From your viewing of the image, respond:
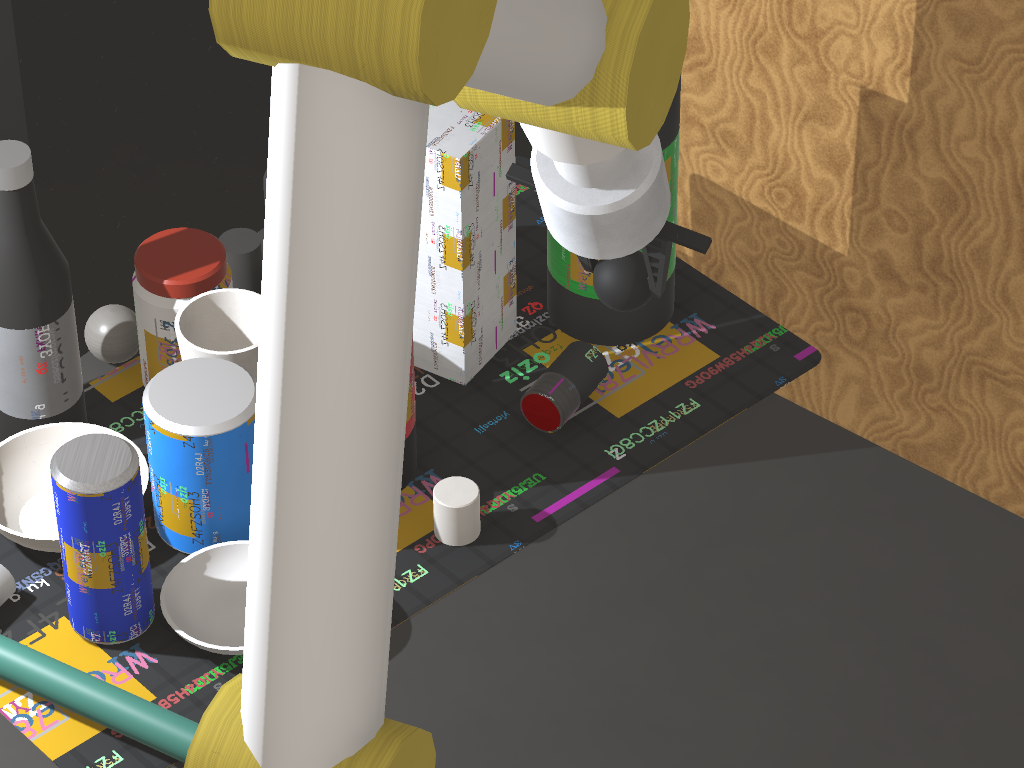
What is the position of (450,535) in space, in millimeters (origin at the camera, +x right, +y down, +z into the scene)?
(-39, 96, 2128)

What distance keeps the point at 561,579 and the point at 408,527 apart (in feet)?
0.36

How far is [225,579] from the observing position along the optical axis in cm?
210.3

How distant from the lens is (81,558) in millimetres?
2019

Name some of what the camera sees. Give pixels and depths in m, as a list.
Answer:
- ball (112, 334): 2.247 m

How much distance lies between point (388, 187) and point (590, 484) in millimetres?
651

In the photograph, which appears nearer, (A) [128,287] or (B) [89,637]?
(B) [89,637]

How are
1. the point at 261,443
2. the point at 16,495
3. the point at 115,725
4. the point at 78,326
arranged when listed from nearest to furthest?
the point at 261,443
the point at 115,725
the point at 16,495
the point at 78,326

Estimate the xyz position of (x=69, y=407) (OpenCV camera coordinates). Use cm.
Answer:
(-28.7, 1.5, 217.7)

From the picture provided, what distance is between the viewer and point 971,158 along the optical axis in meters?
2.39

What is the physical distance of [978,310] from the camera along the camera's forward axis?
8.103 ft

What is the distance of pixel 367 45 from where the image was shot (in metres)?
1.50

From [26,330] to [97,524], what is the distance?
18.1cm

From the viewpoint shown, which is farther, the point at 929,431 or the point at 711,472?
the point at 929,431

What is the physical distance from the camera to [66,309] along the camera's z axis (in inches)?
84.00

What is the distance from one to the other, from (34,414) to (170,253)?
5.40 inches

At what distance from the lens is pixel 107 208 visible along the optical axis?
365.5 cm

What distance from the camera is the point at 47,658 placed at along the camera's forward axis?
6.645ft
